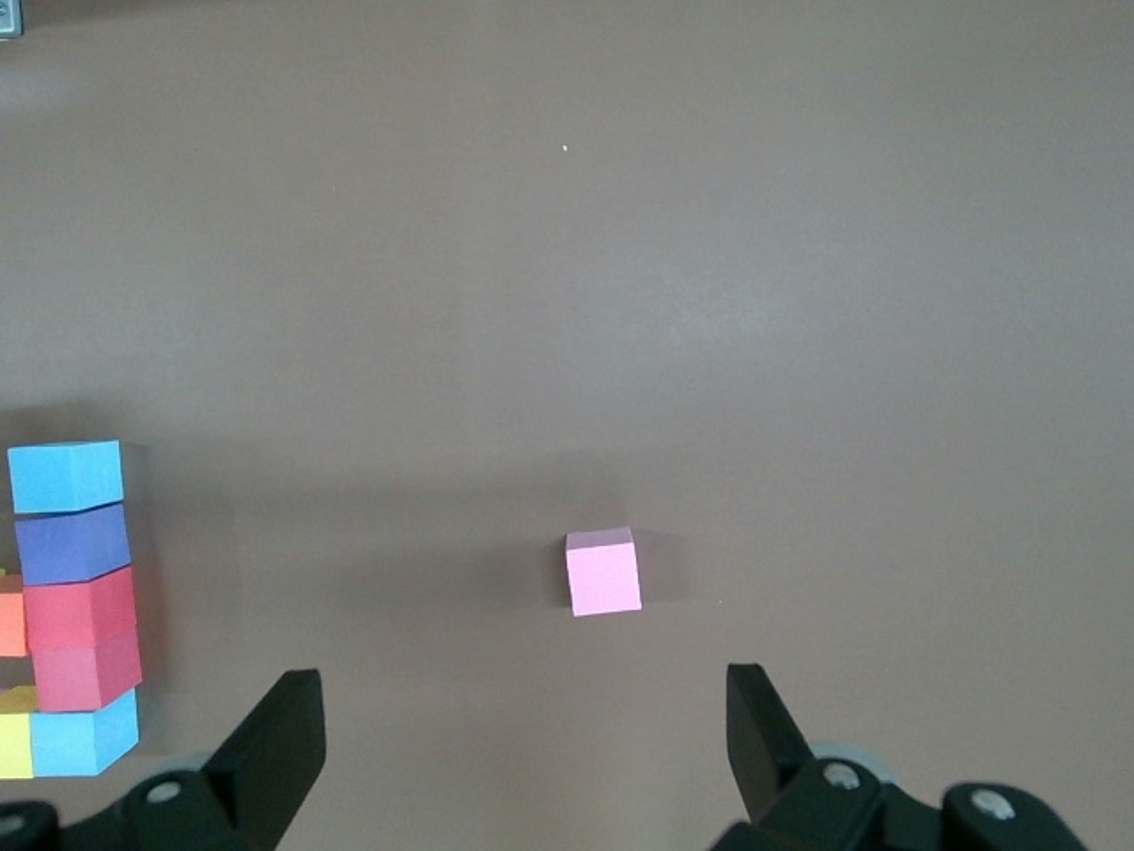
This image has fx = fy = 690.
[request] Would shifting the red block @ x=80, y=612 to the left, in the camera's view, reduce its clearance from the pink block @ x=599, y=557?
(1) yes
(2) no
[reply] 2
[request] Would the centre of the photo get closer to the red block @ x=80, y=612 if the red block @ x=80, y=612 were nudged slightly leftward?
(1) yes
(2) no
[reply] 2
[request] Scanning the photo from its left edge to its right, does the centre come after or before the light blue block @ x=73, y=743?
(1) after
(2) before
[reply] 1
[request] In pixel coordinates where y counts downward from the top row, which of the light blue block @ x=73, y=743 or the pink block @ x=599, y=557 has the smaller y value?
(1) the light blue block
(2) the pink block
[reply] 2
